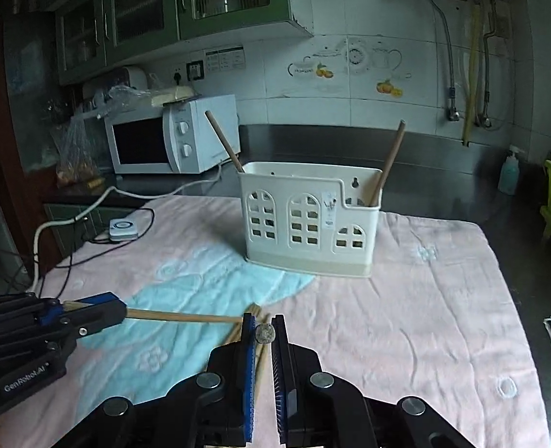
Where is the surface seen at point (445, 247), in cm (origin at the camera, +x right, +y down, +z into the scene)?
(30.6, 3.5, 47.2)

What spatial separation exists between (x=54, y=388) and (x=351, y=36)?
1.240 meters

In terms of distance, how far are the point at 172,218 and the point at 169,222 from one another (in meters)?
0.018

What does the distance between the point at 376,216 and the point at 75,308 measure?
349 mm

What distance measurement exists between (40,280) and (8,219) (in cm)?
103.7

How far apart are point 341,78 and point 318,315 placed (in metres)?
0.950

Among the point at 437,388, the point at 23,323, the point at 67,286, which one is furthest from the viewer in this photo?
the point at 67,286

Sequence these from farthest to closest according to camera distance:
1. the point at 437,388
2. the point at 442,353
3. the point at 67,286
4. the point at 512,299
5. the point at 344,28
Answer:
the point at 344,28 → the point at 67,286 → the point at 512,299 → the point at 442,353 → the point at 437,388

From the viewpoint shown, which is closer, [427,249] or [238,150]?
[427,249]

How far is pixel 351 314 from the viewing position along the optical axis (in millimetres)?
346

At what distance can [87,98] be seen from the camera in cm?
117.3

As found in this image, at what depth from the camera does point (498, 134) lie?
2.813 feet

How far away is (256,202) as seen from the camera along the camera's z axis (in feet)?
1.357

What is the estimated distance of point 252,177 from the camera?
396mm

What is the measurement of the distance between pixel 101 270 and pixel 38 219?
0.996 metres

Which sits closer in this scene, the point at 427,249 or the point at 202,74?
the point at 427,249

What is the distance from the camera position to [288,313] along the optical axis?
35.4 cm

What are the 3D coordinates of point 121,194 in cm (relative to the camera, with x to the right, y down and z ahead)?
(-50.1, -10.4, 88.5)

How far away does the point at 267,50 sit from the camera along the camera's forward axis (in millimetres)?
1035

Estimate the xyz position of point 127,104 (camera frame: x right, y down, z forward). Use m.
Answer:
(-0.534, -0.451, 0.939)

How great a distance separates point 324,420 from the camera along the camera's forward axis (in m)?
0.064

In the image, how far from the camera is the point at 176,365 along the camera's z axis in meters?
0.286
